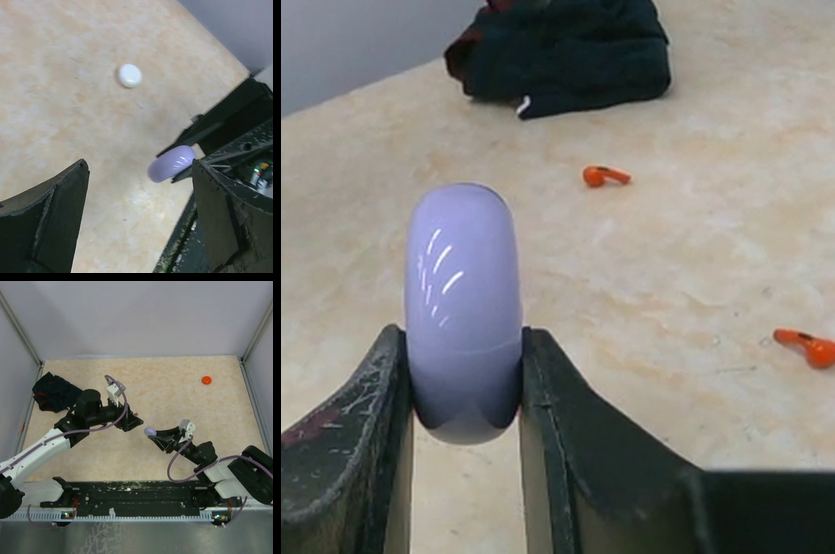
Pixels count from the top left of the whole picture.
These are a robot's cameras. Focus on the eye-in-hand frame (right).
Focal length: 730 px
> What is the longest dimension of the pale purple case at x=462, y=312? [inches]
1.8 in
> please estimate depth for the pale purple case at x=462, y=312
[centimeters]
11.8 cm
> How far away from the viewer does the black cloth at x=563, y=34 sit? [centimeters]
62.0 cm
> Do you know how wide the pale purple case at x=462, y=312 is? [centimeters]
2.0 cm
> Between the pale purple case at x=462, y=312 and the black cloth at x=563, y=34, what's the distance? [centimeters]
53.9 cm
